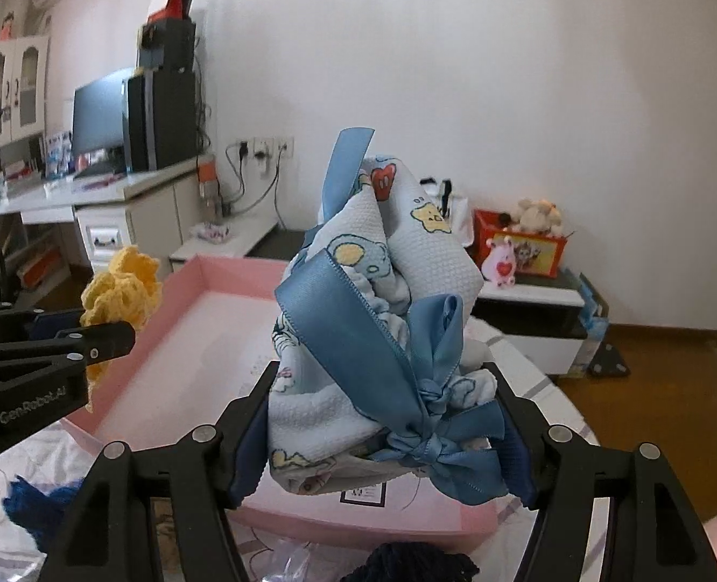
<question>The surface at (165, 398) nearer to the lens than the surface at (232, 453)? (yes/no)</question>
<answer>no</answer>
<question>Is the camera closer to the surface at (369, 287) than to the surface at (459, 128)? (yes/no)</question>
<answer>yes</answer>
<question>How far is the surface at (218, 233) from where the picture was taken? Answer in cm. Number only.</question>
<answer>116.7</answer>
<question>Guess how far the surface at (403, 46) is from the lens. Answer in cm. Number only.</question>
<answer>95.5</answer>
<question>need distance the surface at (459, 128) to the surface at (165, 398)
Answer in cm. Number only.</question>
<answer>122.0</answer>
